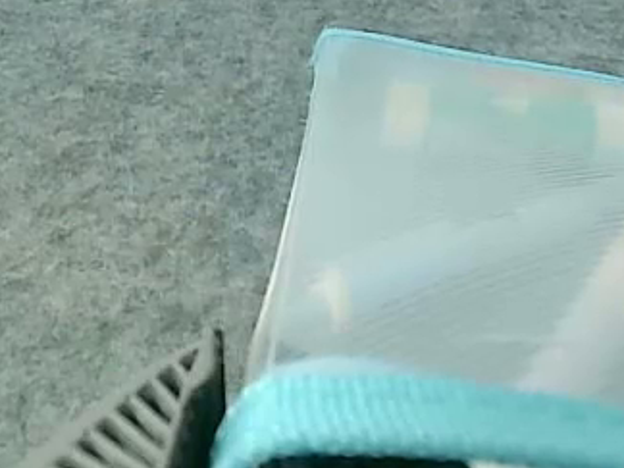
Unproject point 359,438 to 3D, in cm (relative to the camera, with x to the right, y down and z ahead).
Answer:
(0.5, 2.4, 10.1)

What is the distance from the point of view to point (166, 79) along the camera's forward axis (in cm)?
26.8

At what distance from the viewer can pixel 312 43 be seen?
275mm

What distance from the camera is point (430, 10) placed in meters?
0.285

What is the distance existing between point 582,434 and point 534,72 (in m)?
0.178

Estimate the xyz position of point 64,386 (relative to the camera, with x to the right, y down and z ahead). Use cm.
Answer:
(-5.9, 3.6, 21.0)

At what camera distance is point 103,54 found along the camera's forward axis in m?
0.275

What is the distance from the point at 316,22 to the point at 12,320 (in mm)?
134

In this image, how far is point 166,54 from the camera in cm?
27.4

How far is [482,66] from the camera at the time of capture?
10.52 inches

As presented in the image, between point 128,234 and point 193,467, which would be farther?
point 128,234

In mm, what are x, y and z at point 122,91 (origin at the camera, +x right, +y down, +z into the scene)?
(-58, -44, 265)

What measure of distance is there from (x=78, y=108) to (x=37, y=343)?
7.9 cm

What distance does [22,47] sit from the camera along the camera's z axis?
0.909 ft

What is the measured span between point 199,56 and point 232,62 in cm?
1.1

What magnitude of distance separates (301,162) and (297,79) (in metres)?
0.036

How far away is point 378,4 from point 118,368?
150 millimetres

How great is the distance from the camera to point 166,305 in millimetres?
222

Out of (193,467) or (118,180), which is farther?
(118,180)

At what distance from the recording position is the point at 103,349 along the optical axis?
0.216 metres

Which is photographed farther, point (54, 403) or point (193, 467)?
point (54, 403)
